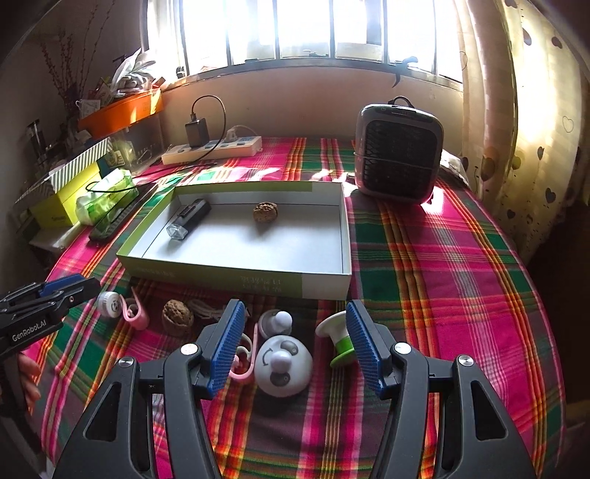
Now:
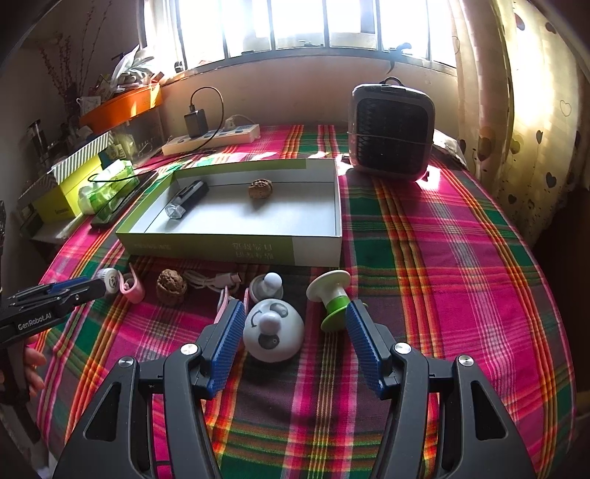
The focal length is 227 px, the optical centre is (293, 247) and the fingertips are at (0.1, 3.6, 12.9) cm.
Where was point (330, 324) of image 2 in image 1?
[338, 362]
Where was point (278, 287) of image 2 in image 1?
[288, 326]
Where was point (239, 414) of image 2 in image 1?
[251, 444]
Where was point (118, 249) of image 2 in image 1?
[118, 268]
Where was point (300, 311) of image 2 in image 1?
[309, 347]
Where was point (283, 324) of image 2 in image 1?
[294, 362]
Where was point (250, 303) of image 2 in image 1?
[260, 339]
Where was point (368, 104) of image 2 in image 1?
[377, 126]
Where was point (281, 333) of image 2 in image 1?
[292, 371]
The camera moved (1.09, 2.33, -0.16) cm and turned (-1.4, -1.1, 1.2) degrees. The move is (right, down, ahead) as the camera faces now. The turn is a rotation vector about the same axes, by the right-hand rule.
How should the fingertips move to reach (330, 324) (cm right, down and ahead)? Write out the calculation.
Same point in image 1: (338, 362)
Lens distortion: too large to triangulate
Depth: about 13.7 cm
Right of the camera: about 2.3 cm
Down from the camera: about 4.9 cm
Offset = (right, down, depth) - fingertips = (2.3, 4.9, 13.7) - (0.1, 3.6, 12.9) = (2.2, 1.3, 0.8) cm
Between the fingers? maybe
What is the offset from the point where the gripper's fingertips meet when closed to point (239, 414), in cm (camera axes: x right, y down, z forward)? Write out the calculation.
Same point in image 1: (251, 444)
Lens distortion: significant, but it mostly cancels in the depth
Without the rotation = (251, 444) rotated by (1.4, 1.1, -1.2) degrees = (260, 435)
Disparity in x = 260 - 239 = 21 px
Pixels from centre = 260 - 293 = -33 px
Depth = (focal length * move right - pixels from centre * move ahead) / disparity = (227 * 1.09 - (-33) * (-0.16)) / 21 = (247.43 - 5.28) / 21 = 242.15 / 21 = 11.5 cm
Right of the camera: about -3.5 cm
Down from the camera: about 10.9 cm
Offset = (right, down, depth) - fingertips = (-3.5, 10.9, 11.5) - (0.1, 3.6, 12.9) = (-3.6, 7.3, -1.4) cm
Between the fingers? no
